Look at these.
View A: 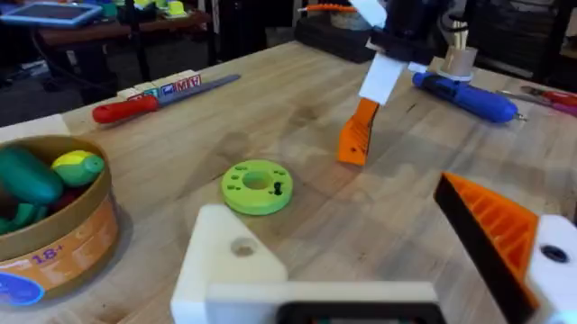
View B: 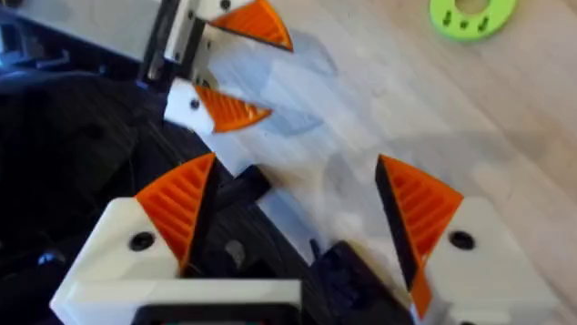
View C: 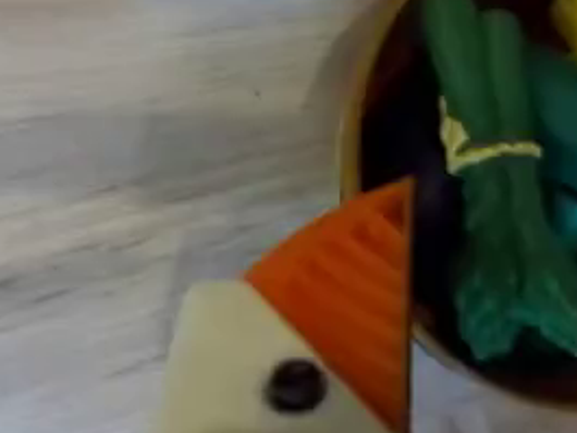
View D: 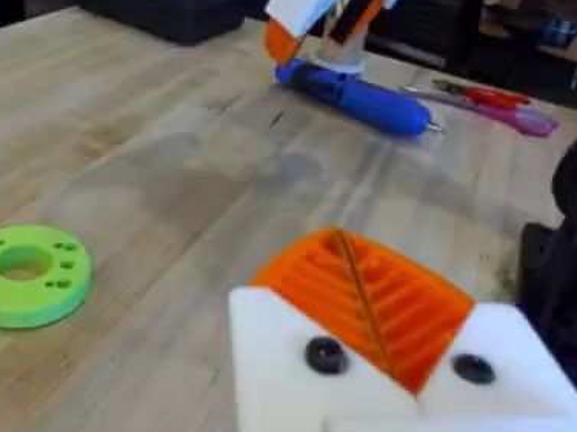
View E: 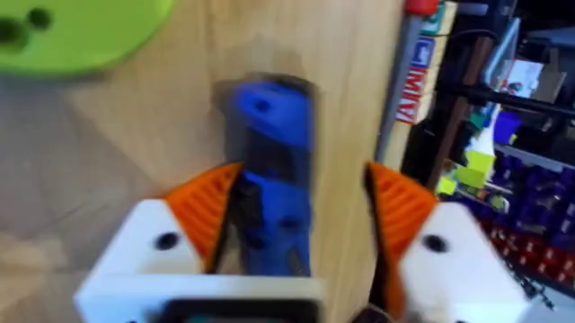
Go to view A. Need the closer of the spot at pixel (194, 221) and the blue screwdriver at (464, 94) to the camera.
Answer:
the spot at pixel (194, 221)
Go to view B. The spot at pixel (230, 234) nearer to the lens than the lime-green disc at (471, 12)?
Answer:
no
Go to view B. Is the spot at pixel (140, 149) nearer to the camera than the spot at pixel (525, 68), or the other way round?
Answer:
the spot at pixel (525, 68)
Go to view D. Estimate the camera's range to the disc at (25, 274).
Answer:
~37.5 cm
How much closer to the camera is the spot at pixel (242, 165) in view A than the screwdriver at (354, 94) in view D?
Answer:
26.2 cm
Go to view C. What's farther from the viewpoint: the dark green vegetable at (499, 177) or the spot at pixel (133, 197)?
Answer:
the spot at pixel (133, 197)
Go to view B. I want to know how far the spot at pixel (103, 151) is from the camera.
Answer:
~179.1 cm
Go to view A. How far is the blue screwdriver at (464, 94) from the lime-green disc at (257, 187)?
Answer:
~45.8 cm
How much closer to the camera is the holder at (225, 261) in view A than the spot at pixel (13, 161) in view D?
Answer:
37.9 cm
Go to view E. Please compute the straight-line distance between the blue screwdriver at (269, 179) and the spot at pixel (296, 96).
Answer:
~5.0 cm
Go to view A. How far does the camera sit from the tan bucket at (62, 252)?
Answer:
~26.4 cm
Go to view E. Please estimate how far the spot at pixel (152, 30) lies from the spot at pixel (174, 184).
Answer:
~8.4 cm
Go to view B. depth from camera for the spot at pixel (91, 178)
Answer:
~182.6 cm
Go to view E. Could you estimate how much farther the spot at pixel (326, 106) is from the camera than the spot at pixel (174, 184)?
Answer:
~8.6 cm
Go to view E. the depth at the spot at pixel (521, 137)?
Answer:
~182.2 cm
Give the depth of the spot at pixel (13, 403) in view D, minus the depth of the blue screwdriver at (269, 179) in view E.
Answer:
10.8 cm
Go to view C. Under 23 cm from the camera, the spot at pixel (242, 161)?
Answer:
no
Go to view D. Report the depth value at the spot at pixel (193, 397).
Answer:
~33.0 cm
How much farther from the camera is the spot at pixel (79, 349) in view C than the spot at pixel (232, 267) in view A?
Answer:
18.4 cm
